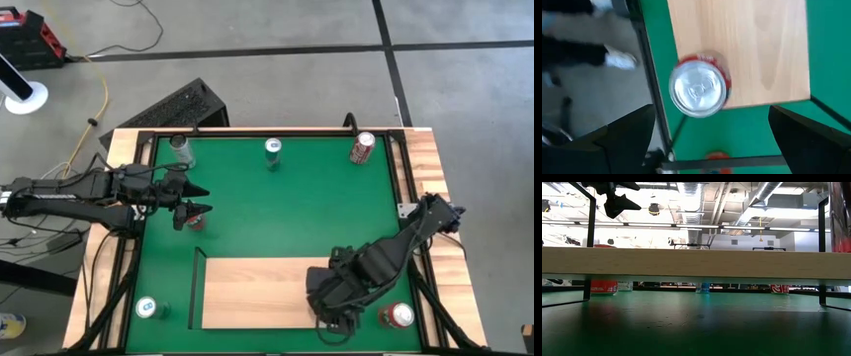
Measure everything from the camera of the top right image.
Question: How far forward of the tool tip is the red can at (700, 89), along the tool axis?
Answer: 6.0 cm

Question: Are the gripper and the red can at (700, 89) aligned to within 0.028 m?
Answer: yes

